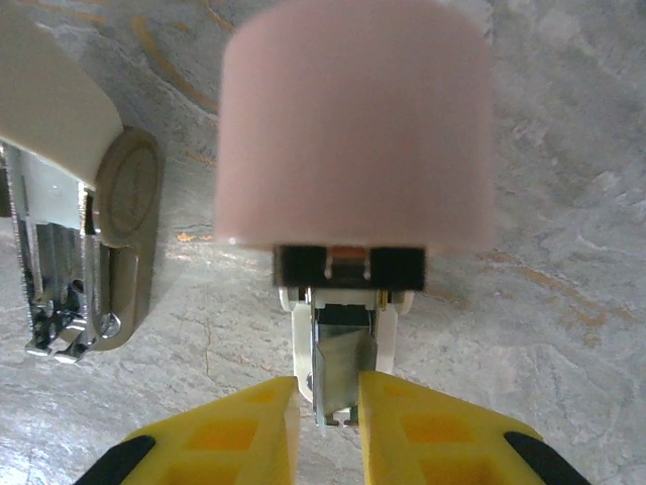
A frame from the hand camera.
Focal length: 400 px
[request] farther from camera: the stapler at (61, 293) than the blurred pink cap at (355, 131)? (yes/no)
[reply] yes
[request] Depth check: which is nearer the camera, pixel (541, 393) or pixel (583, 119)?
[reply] pixel (583, 119)
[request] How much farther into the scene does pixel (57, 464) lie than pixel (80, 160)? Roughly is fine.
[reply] 8 centimetres
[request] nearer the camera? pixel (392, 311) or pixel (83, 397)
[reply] pixel (392, 311)
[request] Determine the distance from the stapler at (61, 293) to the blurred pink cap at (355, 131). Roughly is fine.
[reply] 8 centimetres
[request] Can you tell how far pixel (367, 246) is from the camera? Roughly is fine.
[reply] 6 centimetres
